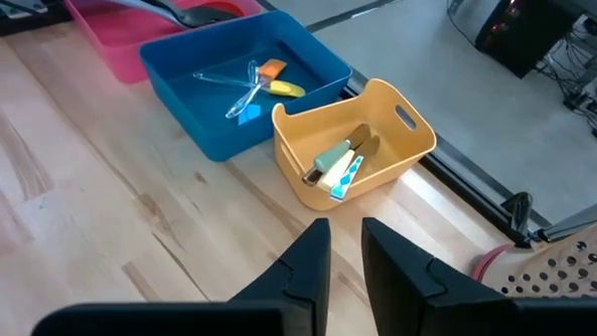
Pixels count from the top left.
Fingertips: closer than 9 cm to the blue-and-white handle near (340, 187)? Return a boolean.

false

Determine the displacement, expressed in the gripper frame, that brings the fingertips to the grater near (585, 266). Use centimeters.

22.5 to the right, 11.9 down, 14.7 forward

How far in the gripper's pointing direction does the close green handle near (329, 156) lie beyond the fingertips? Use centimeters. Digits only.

25.8

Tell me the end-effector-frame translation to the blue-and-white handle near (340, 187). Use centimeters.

1.0 to the right, 7.3 down, 21.9 forward

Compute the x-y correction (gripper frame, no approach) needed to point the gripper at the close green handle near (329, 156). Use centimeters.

0.1 to the left, 5.1 down

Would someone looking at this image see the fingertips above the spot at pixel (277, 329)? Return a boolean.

true

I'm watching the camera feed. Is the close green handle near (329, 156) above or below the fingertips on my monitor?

above

